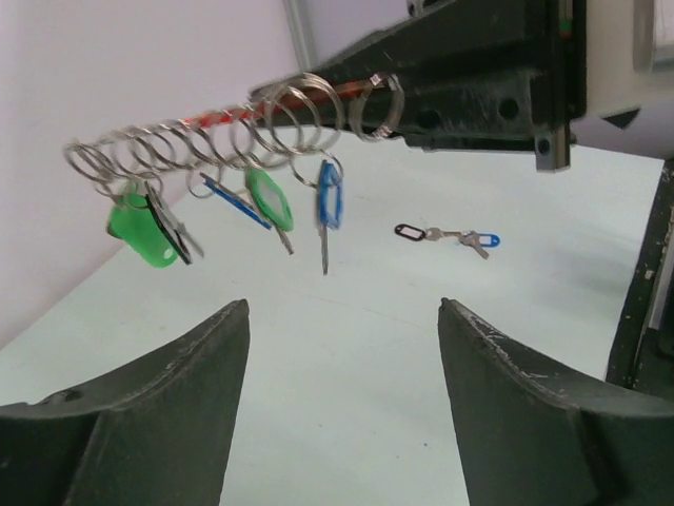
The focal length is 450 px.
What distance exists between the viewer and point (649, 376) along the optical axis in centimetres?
44.5

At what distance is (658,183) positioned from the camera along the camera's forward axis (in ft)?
2.08

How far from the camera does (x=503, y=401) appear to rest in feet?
0.29

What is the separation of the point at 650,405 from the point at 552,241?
58.4 cm

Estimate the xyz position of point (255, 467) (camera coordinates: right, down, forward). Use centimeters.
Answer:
(-8.3, 21.9, 46.2)

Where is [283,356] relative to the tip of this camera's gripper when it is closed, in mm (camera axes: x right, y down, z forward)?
(-66, 106, 398)

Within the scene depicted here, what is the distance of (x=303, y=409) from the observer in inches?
19.52

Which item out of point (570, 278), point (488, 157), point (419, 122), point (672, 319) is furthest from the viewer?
point (488, 157)

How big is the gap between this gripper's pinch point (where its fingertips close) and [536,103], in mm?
96

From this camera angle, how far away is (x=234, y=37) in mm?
818

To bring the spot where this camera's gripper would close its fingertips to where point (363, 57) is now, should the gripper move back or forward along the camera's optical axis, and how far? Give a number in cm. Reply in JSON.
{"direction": "forward", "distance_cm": 2.9}

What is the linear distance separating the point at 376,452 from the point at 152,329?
13.60 inches

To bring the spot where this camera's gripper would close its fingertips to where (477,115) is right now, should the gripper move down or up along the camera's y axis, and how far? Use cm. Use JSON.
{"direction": "up", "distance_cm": 7.0}

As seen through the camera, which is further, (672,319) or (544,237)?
(544,237)

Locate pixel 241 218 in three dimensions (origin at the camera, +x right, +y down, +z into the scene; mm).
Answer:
(-155, -56, 743)

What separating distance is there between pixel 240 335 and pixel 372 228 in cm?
54.5

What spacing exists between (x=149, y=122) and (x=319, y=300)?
411 mm

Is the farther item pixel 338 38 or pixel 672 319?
pixel 338 38

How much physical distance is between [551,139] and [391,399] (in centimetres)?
38.0

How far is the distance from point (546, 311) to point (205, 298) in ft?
1.45

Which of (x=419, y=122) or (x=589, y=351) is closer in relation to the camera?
(x=419, y=122)

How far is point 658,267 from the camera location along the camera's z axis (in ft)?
1.77

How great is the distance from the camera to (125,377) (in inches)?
3.36

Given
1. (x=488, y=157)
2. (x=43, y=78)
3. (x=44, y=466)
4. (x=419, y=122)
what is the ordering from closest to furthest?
(x=44, y=466) → (x=419, y=122) → (x=43, y=78) → (x=488, y=157)

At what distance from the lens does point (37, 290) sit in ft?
2.16

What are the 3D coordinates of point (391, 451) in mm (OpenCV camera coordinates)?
(54, 198, 449)

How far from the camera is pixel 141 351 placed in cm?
59.2
